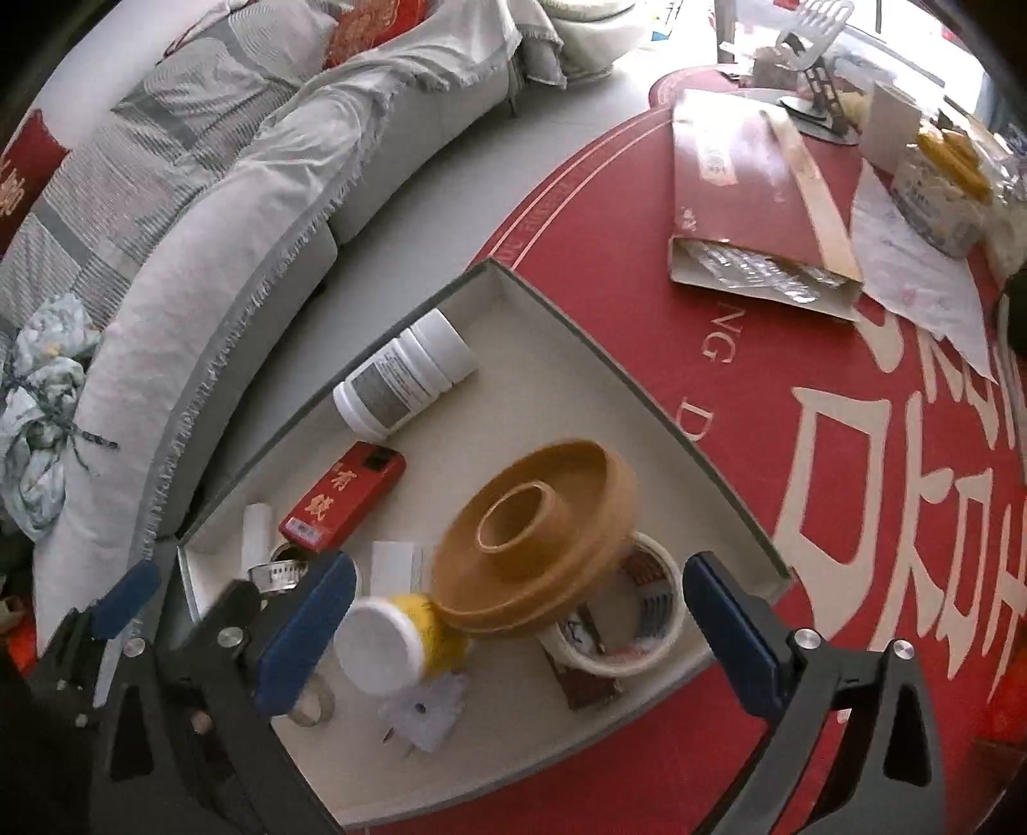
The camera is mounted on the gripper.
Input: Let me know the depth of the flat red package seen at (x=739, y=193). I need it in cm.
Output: 18.8 cm
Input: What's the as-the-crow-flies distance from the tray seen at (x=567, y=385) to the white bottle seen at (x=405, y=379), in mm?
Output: 77 mm
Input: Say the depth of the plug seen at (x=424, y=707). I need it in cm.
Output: 13.8 cm
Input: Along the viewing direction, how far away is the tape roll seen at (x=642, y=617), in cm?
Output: 13.8 cm
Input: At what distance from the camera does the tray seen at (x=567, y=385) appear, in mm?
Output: 189 mm
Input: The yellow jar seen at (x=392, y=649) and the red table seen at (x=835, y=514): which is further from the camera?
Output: the red table
